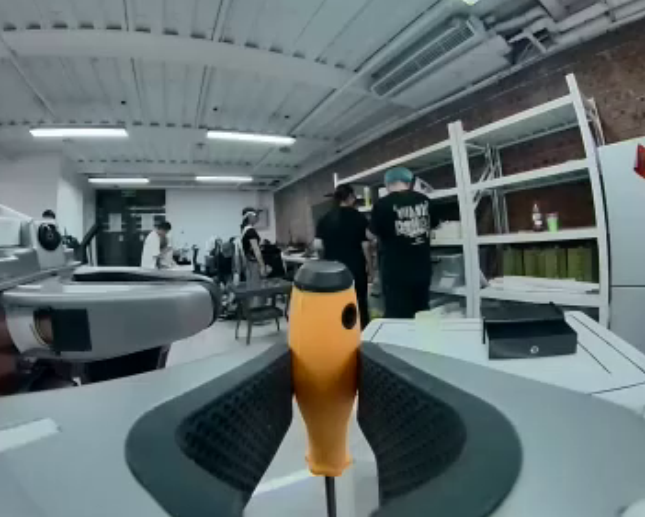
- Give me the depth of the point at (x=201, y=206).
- 5.62 m.
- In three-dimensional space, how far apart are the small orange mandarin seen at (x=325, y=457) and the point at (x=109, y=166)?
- Not in this picture.
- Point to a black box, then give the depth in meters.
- (x=530, y=328), 0.73 m
